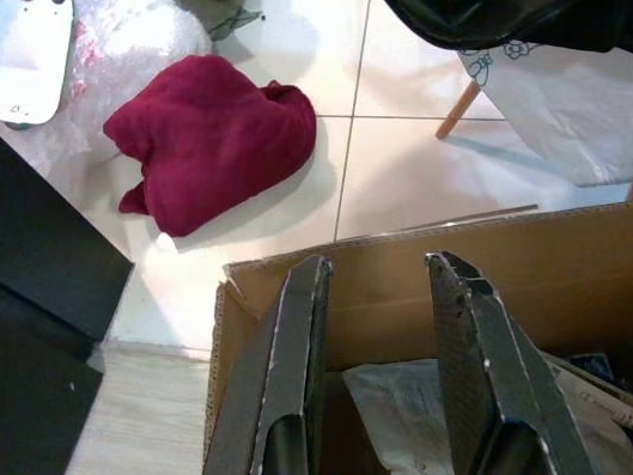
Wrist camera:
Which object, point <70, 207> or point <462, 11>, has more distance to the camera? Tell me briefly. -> Point <70, 207> is farther.
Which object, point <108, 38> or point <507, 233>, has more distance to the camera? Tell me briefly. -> Point <108, 38> is farther.
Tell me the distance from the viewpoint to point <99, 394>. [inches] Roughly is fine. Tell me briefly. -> Its depth is about 29 inches.
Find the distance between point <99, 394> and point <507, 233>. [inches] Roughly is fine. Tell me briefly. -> I'd say 26 inches.
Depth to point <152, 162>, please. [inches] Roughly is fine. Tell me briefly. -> Around 33 inches.
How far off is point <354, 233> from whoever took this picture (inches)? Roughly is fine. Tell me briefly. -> 32 inches from the camera.
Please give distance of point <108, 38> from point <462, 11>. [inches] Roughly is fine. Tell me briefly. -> 23 inches
